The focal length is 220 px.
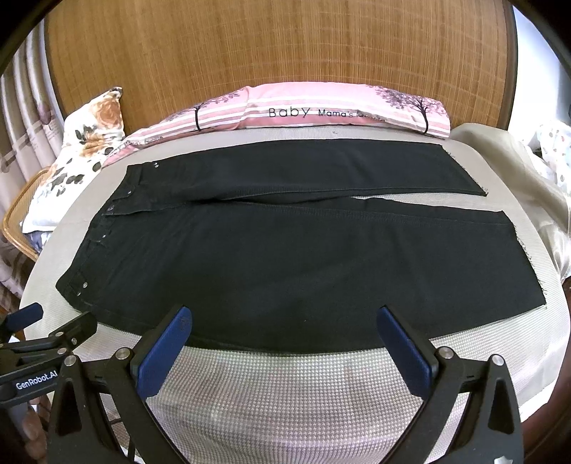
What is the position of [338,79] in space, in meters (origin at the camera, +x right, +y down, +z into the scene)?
(0.160, -0.486, 0.508)

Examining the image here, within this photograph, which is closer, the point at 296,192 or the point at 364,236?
the point at 364,236

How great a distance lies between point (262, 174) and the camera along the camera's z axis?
1.137ft

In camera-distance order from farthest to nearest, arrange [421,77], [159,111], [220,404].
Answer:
[159,111] > [421,77] > [220,404]

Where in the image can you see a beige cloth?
[506,161]

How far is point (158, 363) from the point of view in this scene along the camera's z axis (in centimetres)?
6.9

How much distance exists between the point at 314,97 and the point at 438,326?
499mm

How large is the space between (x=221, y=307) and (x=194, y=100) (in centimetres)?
70.9

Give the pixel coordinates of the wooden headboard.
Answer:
(285, 46)

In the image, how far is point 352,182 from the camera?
0.321 metres

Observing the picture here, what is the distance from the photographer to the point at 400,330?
8.2 centimetres

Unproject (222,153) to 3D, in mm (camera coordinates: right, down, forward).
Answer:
(-128, -183, 415)

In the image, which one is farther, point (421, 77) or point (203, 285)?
point (421, 77)

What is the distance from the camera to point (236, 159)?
0.391 meters

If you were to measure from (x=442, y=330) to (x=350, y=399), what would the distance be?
114mm

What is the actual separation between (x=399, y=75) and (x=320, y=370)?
0.745 m

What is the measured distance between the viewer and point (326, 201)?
292mm

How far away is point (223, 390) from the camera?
0.502ft

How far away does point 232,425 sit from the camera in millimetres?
131
